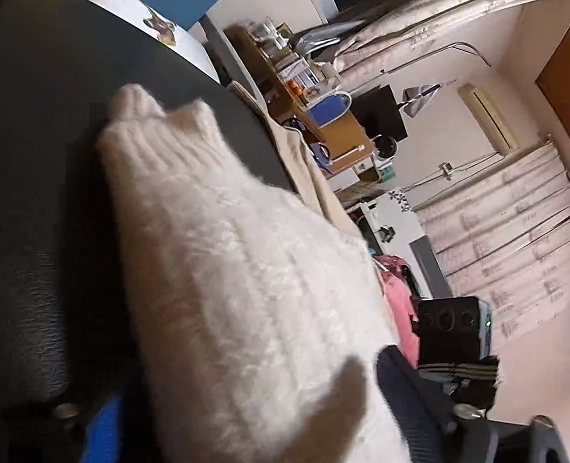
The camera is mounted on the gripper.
- The spot at (465, 55) nearer to the lens than the spot at (511, 374)?
[a] No
[b] Yes
- b
- What depth does the camera see the spot at (401, 223) at?
[a] 5.49 m
[b] 3.03 m
[c] 1.67 m
- b
- I want to know how far the spot at (276, 142) is from the camera.
[a] 0.54 m
[b] 0.26 m
- a
- quick check: the spot at (356, 155) or the spot at (411, 21) closer to cam?
[a] the spot at (411, 21)
[b] the spot at (356, 155)
- a
